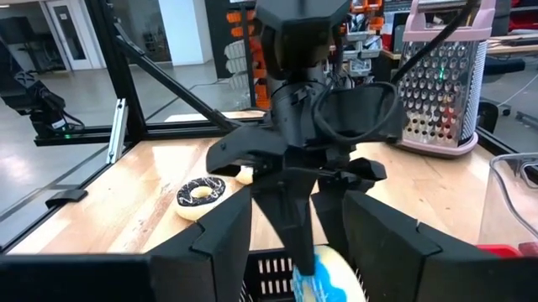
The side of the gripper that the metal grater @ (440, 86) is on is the right.
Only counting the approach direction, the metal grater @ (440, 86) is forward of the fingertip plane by 13.8 in.
